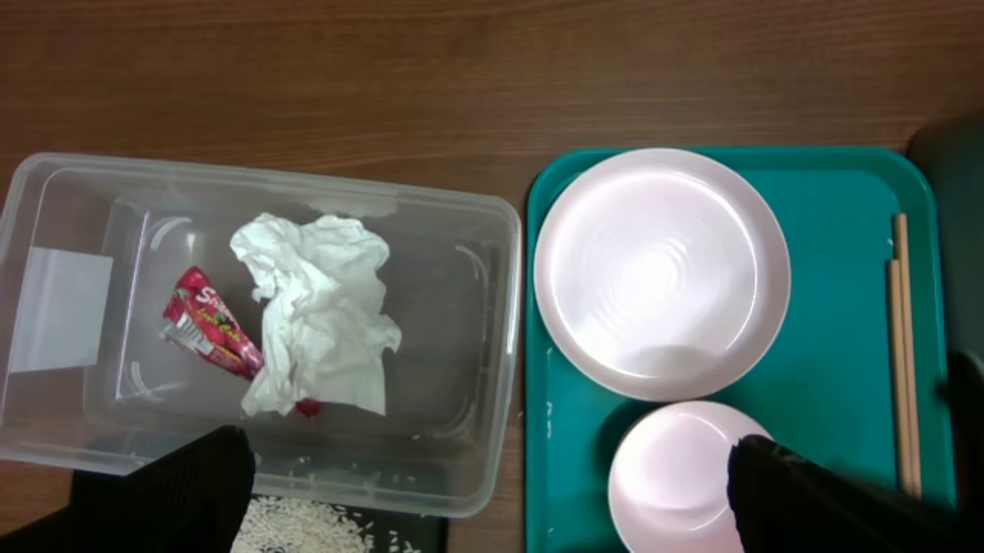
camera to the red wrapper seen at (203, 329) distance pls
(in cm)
35.2
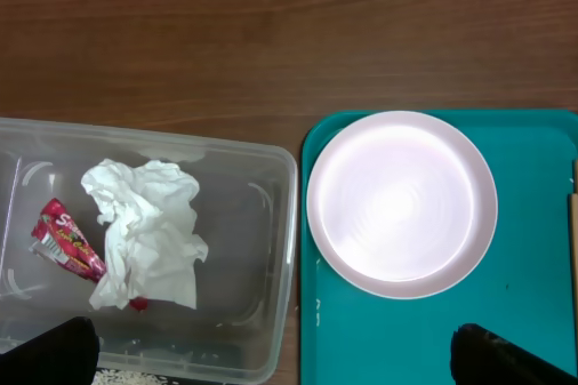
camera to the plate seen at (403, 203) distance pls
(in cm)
38.4
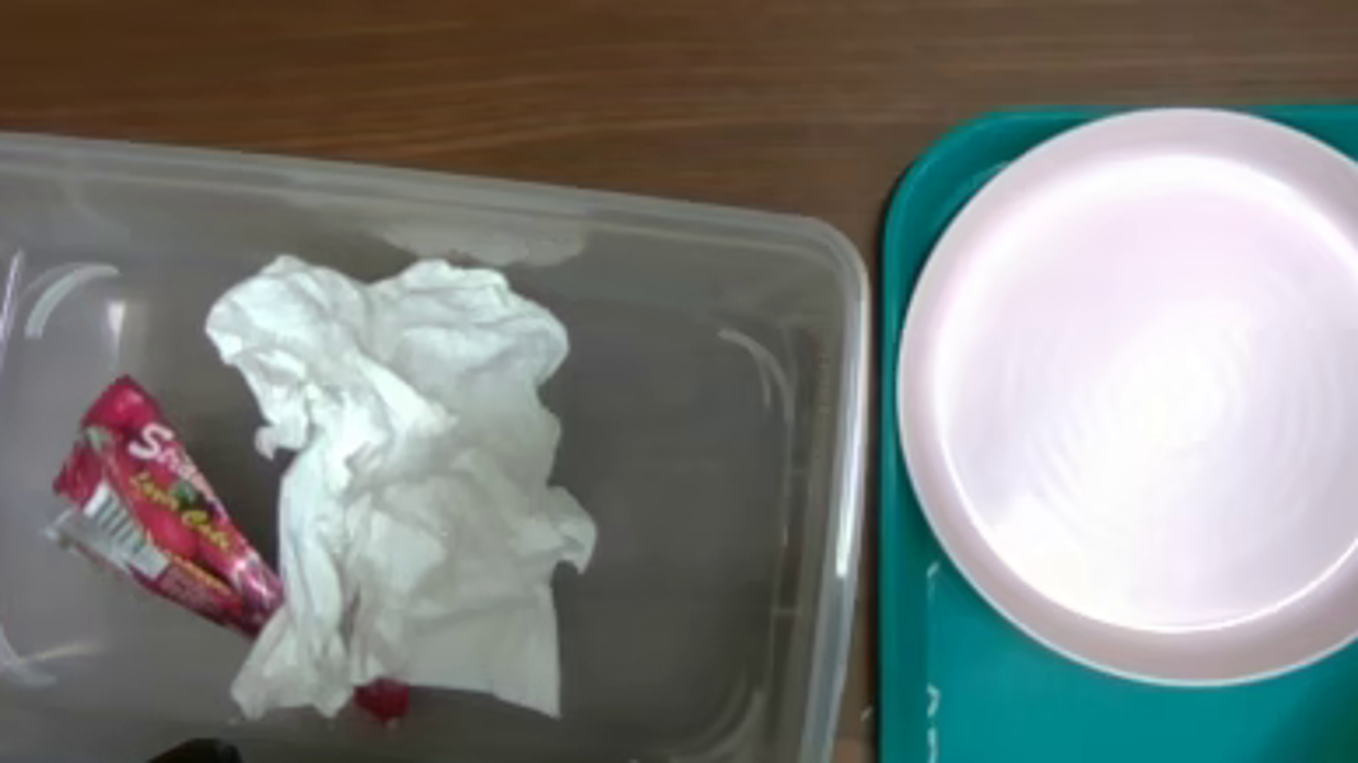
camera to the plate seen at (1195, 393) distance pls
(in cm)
38.4
